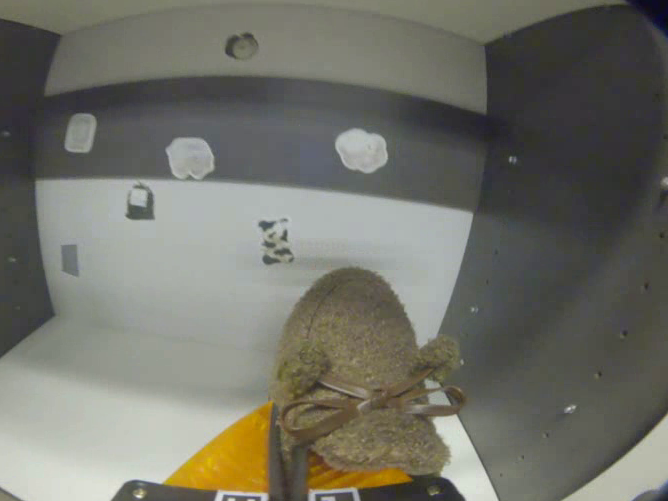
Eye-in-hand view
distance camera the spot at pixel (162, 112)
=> Looking through the camera, the spot at pixel (162, 112) is about 25.3 centimetres away.
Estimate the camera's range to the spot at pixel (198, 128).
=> From the lens, the spot at pixel (198, 128) is about 26.4 centimetres away.
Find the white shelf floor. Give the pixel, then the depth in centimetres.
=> (94, 402), 19.3 centimetres
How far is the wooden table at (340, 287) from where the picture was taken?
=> I don't see any wooden table in this image.
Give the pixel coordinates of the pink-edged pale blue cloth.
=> I don't see a pink-edged pale blue cloth.
